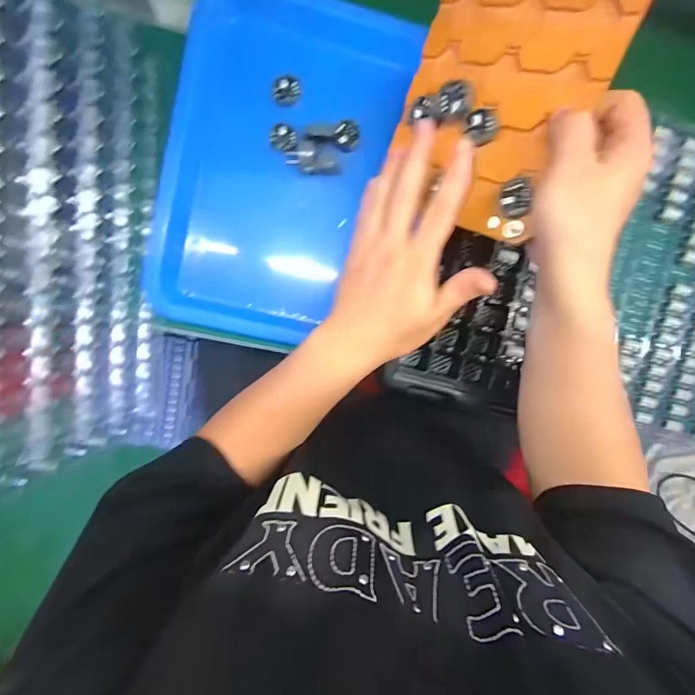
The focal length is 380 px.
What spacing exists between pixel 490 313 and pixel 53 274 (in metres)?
0.419

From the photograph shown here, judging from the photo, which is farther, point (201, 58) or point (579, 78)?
point (201, 58)

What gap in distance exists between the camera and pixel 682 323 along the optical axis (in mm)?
460

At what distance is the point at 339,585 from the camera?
0.231 meters

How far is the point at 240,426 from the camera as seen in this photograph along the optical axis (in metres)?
0.342

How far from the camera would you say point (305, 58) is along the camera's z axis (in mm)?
383

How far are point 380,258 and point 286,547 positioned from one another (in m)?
0.214

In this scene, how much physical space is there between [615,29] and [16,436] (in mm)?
485

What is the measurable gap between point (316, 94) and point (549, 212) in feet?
0.885

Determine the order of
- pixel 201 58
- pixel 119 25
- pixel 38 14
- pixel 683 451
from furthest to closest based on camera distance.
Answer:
1. pixel 683 451
2. pixel 201 58
3. pixel 119 25
4. pixel 38 14

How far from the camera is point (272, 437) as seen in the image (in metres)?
0.351

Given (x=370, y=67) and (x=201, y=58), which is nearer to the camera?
(x=201, y=58)

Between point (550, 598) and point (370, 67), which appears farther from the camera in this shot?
point (370, 67)

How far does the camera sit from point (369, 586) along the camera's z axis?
234mm

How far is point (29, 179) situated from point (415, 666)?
14.68 inches

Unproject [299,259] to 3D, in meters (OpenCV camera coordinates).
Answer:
(-0.055, -0.101, 0.439)

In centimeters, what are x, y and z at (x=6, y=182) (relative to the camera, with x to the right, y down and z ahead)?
(-20.2, -9.8, 22.8)

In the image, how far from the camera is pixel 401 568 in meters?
0.270

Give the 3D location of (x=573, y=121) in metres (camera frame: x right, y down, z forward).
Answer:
(0.154, -0.154, 0.262)

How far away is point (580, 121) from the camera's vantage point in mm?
260

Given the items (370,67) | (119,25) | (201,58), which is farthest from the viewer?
(370,67)

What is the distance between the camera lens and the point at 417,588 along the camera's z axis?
25.8cm

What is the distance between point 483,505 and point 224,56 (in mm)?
480
